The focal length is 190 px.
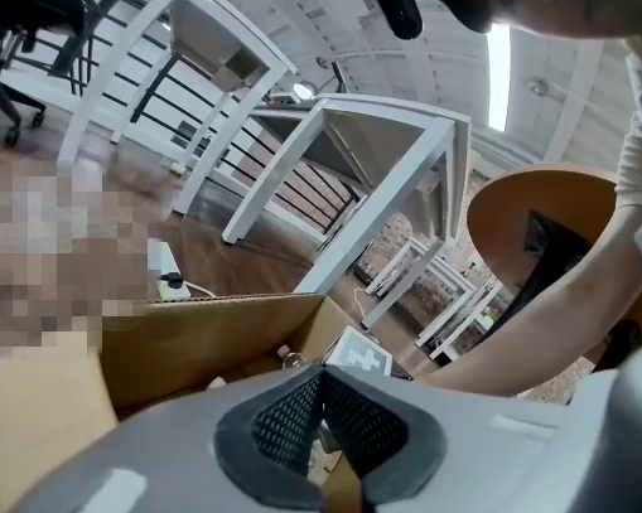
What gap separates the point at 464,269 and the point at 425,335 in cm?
113.9

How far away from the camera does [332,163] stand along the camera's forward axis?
1471 millimetres

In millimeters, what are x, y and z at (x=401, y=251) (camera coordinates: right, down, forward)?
(826, -59, 1863)

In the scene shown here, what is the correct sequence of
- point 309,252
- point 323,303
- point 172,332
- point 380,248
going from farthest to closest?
point 380,248 → point 309,252 → point 323,303 → point 172,332

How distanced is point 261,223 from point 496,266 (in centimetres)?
152.5

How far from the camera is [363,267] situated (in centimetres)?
280.5

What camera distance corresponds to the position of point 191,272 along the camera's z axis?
1.565ft

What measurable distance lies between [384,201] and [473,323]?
2336 mm

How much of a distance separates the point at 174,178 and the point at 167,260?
93.6cm

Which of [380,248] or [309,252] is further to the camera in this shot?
[380,248]

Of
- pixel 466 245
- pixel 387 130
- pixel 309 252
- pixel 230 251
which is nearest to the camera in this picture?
pixel 387 130

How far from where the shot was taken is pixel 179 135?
1275 millimetres

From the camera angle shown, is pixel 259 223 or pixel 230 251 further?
pixel 259 223

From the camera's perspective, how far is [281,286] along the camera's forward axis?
0.792 metres

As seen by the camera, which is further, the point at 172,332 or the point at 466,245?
the point at 466,245

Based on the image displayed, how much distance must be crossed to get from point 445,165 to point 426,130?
0.128 meters

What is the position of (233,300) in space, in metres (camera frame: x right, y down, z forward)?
(-0.096, 0.048, 0.194)

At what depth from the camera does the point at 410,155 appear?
15.55 inches

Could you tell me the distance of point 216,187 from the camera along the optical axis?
145.9 centimetres

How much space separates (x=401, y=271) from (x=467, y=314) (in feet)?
3.216

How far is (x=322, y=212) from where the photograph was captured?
2.981 meters

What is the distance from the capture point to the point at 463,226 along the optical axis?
7.167ft

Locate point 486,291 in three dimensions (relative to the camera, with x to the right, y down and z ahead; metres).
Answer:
(1.949, 0.383, 1.800)
